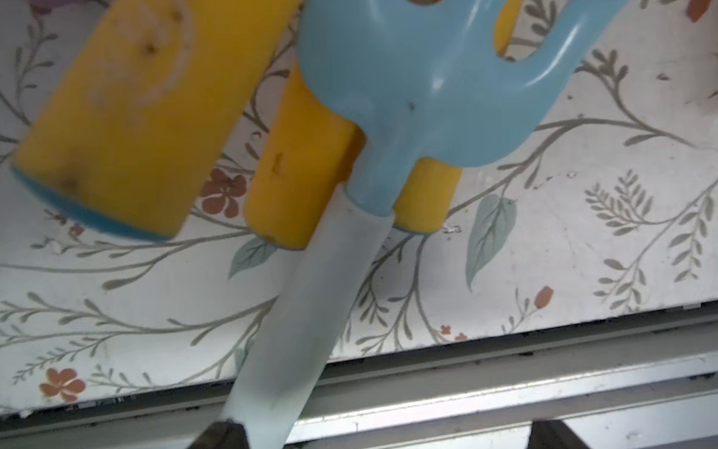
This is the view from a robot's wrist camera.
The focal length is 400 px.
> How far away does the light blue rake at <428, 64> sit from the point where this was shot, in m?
0.084 metres
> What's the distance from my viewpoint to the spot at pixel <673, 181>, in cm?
12.9 centimetres
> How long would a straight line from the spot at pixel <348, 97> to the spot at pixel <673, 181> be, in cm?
11.8 centimetres
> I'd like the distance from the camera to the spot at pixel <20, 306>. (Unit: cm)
14.9 centimetres
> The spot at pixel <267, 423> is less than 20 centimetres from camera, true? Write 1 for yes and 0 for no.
1
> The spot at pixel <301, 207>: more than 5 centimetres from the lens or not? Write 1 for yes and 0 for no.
1
